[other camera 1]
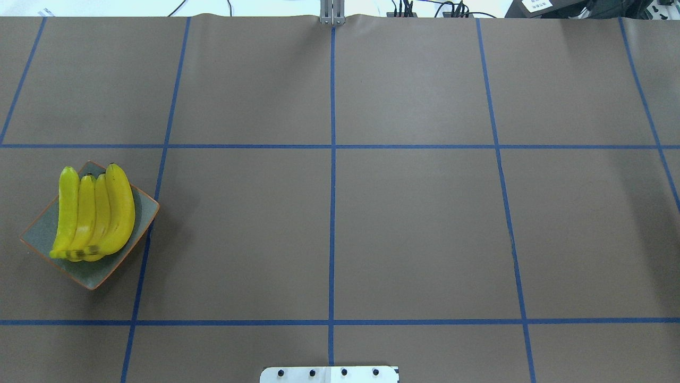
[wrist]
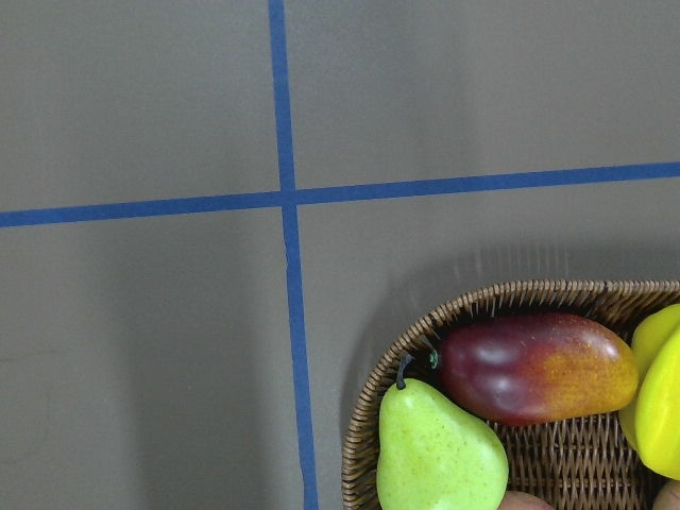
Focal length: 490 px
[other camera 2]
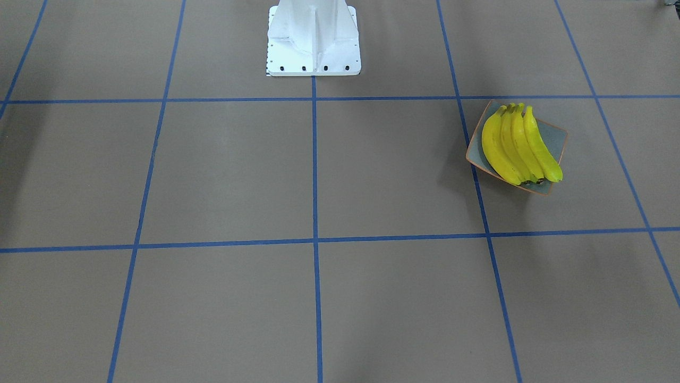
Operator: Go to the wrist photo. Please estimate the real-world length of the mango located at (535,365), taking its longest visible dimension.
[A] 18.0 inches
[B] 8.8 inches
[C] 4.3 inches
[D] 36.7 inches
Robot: [C]
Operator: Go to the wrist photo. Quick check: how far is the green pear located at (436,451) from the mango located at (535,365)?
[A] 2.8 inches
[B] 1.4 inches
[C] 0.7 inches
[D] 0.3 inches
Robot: [A]
